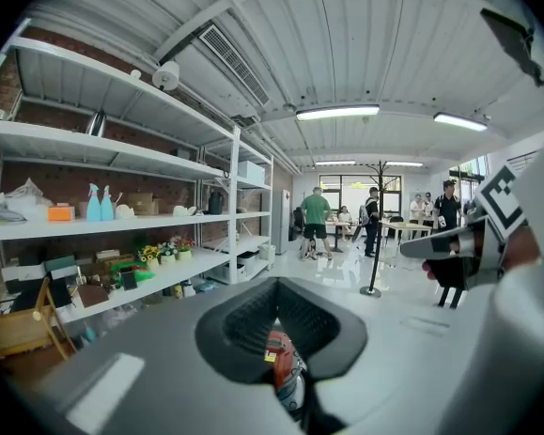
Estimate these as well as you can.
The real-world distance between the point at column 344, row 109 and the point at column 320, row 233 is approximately 7.5 feet.
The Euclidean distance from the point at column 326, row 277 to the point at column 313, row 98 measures 9.4 feet.
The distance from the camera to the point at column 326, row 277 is 6.8 feet.
